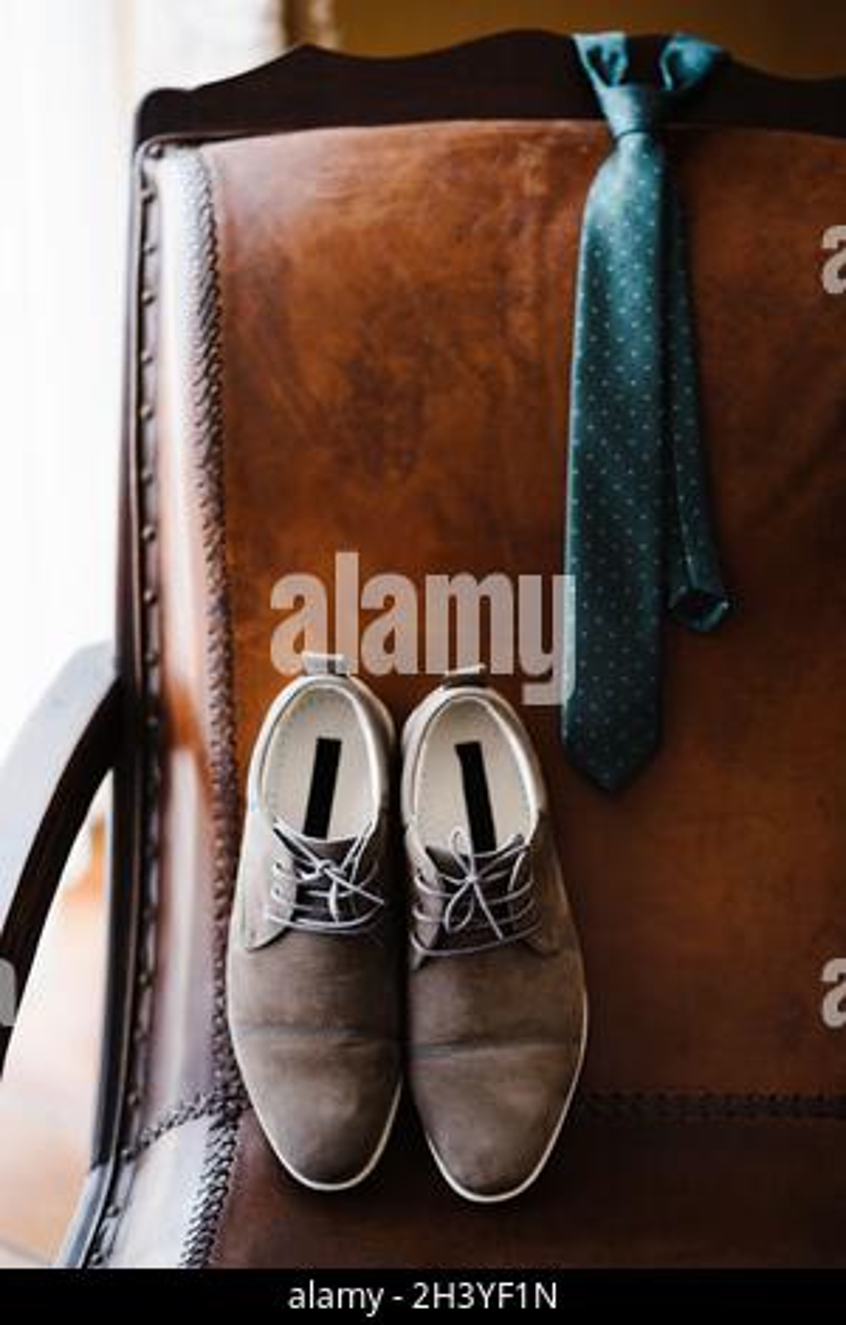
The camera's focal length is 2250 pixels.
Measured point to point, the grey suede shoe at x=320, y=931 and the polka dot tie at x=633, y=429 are 36 cm apart.
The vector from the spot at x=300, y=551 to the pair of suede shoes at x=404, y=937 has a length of 25 cm.
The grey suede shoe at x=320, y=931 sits 132 cm from the camera.
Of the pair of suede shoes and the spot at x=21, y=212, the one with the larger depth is the spot at x=21, y=212.
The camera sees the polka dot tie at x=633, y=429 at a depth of 139 cm.
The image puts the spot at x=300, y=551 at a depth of 141 cm.
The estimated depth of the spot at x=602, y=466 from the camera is 139 cm.
